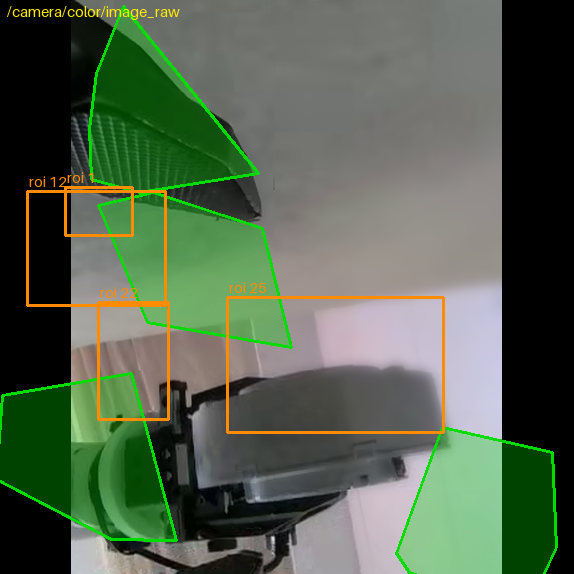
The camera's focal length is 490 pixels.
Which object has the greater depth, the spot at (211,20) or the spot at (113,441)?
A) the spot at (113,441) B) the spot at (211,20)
A
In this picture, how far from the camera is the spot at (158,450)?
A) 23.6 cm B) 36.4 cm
A
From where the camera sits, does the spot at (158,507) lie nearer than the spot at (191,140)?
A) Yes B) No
B
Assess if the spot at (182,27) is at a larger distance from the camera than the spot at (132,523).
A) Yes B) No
B
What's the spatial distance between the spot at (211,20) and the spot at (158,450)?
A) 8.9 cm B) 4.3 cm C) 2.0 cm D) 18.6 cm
D
